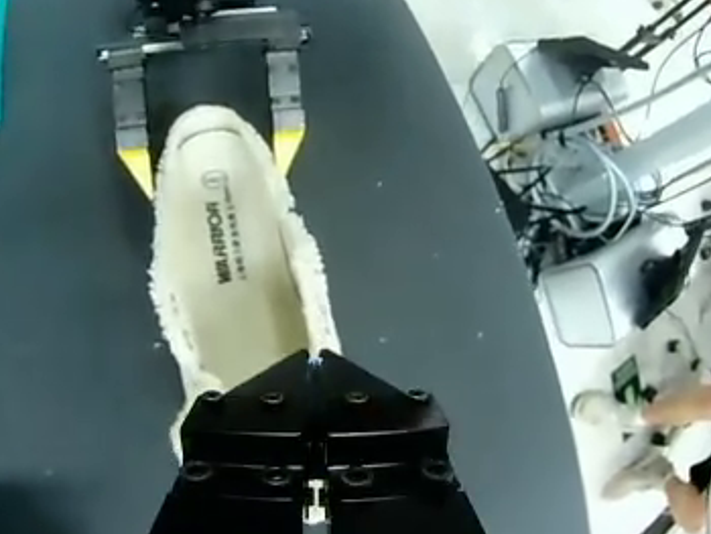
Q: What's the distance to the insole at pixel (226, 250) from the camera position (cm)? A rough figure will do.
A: 25 cm
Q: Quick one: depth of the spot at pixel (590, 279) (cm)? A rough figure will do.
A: 90 cm
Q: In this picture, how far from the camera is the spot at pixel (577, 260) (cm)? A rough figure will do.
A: 94 cm
